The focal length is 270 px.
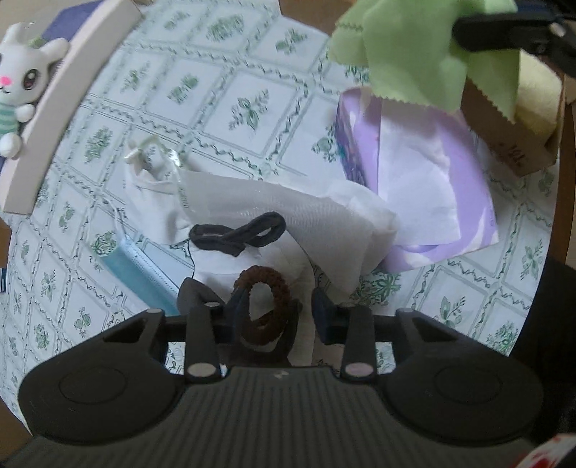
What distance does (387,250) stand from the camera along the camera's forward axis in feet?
0.50

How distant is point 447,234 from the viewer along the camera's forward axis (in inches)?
5.70

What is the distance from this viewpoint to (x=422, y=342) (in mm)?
69

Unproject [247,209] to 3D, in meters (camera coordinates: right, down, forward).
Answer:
(-0.020, -0.011, 0.164)

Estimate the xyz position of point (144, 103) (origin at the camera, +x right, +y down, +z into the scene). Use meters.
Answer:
(-0.157, -0.144, 0.257)

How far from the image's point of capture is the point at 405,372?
56 millimetres

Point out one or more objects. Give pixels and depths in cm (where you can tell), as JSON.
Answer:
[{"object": "white cloth", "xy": [324, 225], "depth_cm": 14.6}, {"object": "brown scrunchie", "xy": [264, 306]}, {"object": "brown cardboard box", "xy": [511, 143]}, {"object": "blue face mask", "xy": [140, 270], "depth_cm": 23.8}, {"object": "black hair tie", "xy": [237, 234]}, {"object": "purple tissue box", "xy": [417, 179], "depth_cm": 14.9}]

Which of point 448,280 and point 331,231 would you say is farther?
point 448,280

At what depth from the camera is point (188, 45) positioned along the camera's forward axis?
25.6 centimetres

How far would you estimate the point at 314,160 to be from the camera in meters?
0.23

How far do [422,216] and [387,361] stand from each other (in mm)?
138

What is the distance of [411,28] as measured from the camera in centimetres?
7.6

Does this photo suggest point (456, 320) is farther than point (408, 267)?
Yes

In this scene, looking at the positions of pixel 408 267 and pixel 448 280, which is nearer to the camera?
pixel 408 267

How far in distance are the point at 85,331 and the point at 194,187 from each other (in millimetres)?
239

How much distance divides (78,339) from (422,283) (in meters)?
0.39

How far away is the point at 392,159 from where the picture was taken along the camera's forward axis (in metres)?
0.15

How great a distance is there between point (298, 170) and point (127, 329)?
19.0cm
